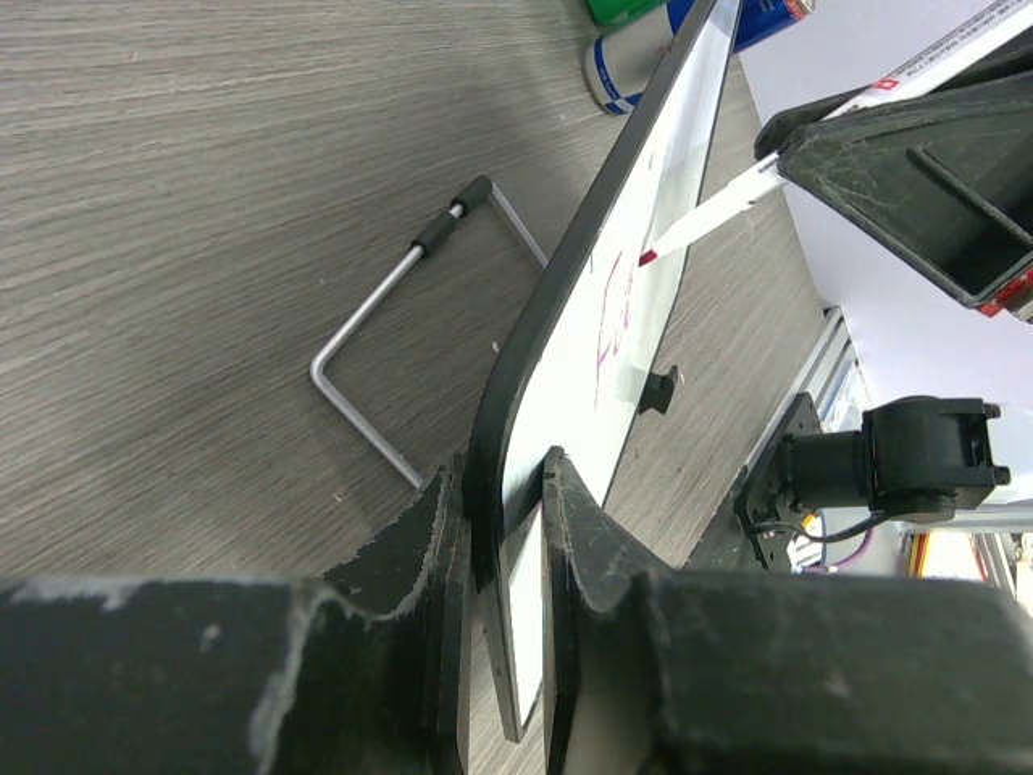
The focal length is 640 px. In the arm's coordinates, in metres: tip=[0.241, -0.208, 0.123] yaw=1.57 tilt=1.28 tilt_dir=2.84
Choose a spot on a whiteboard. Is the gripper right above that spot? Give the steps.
Whiteboard: pixel (554, 339)
Going straight down, the gripper lands at: (286, 504)
Offset right in the image ≈ -0.016 m (measured parallel to the ground, though from here the point appears right of the landing spot)
Offset up in the image ≈ 0.019 m
Image right, in the arm's axes = (cos(yaw), sin(yaw)) = (cos(1.57), sin(1.57)) = (0.001, 1.000)
Image up, in the arm's axes = (-sin(yaw), cos(yaw)) = (-1.000, 0.001)
Move = offset right × image right + offset up × image up = -0.016 × (0.001, 1.000) + 0.019 × (-1.000, 0.001) = (-0.019, -0.016) m
Goal = tip + move = (0.241, -0.208) + (-0.019, -0.016) = (0.222, -0.224) m
Distance to move = √((-0.019)² + (-0.016)²) = 0.025 m
Lined up (within 0.02 m)? 0.025 ≥ 0.02, so no
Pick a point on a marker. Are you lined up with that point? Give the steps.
Marker: pixel (751, 181)
Going straight down, the gripper lands at: (286, 504)
Offset right in the image ≈ 0.065 m
Offset up in the image ≈ 0.089 m
Image right, in the arm's axes = (cos(yaw), sin(yaw)) = (cos(1.57), sin(1.57)) = (0.001, 1.000)
Image up, in the arm's axes = (-sin(yaw), cos(yaw)) = (-1.000, 0.001)
Move = offset right × image right + offset up × image up = 0.065 × (0.001, 1.000) + 0.089 × (-1.000, 0.001) = (-0.089, 0.065) m
Goal = tip + move = (0.241, -0.208) + (-0.089, 0.065) = (0.152, -0.143) m
Distance to move = √((-0.089)² + 0.065²) = 0.110 m
Lined up (within 0.02 m)? 0.110 ≥ 0.02, so no
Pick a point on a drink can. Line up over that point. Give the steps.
Drink can: pixel (622, 60)
Going straight down, the gripper lands at: (286, 504)
Offset right in the image ≈ 0.180 m
Offset up in the image ≈ 0.293 m
Image right, in the arm's axes = (cos(yaw), sin(yaw)) = (cos(1.57), sin(1.57)) = (0.001, 1.000)
Image up, in the arm's axes = (-sin(yaw), cos(yaw)) = (-1.000, 0.001)
Move = offset right × image right + offset up × image up = 0.180 × (0.001, 1.000) + 0.293 × (-1.000, 0.001) = (-0.293, 0.180) m
Goal = tip + move = (0.241, -0.208) + (-0.293, 0.180) = (-0.052, -0.028) m
Distance to move = √((-0.293)² + 0.180²) = 0.344 m
Already lined up (within 0.02 m)? 0.344 ≥ 0.02, so no
